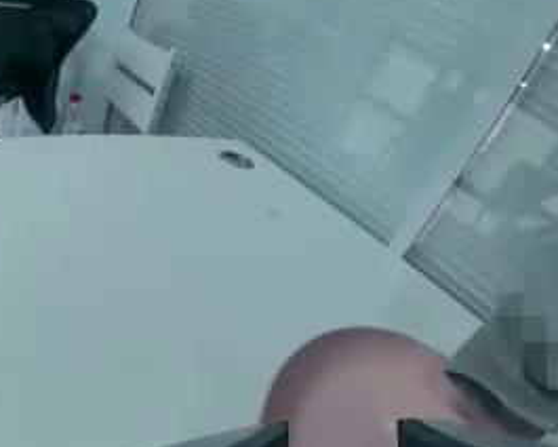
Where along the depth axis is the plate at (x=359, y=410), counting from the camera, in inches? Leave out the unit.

8.7

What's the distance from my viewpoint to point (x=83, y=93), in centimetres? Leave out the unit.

119.5

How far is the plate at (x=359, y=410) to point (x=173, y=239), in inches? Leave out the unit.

9.4

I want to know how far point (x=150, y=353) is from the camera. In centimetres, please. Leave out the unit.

21.0

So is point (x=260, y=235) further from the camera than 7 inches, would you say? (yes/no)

yes

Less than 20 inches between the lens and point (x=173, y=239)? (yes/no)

yes

